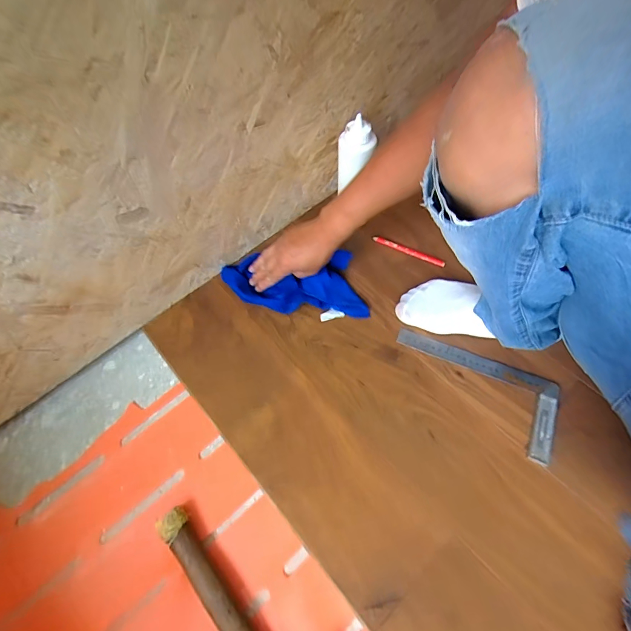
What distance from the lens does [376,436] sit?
0.53m

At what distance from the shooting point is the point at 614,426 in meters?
0.49

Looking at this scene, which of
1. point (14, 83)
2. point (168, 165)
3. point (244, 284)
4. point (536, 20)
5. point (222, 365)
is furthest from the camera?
point (244, 284)

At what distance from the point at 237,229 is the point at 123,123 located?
25.0cm

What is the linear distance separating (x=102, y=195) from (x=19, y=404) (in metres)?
0.35

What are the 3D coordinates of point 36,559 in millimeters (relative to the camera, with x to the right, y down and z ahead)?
(-364, 318, 468)

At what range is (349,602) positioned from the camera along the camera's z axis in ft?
1.44

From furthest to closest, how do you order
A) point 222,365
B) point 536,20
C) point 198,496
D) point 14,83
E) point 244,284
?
point 244,284
point 222,365
point 198,496
point 14,83
point 536,20

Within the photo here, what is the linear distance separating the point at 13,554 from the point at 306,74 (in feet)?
2.46

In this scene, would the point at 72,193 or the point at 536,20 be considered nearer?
the point at 536,20

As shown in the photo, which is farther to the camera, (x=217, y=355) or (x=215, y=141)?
(x=217, y=355)

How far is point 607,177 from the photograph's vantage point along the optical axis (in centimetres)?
19.6

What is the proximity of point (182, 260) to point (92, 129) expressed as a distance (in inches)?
9.22

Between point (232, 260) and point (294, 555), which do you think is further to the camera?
point (232, 260)

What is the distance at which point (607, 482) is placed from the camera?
18.22 inches

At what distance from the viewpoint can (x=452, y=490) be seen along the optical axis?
0.49 metres

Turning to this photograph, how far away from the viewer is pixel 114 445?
54.5cm

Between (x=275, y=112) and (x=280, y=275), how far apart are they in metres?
0.24

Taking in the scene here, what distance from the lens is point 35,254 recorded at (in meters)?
0.42

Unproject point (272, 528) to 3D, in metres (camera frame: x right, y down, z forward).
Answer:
(-0.058, 0.291, 0.490)

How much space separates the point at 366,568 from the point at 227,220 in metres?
0.54

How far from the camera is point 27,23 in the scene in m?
0.29

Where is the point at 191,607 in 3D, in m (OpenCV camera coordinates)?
(-0.156, 0.366, 0.451)
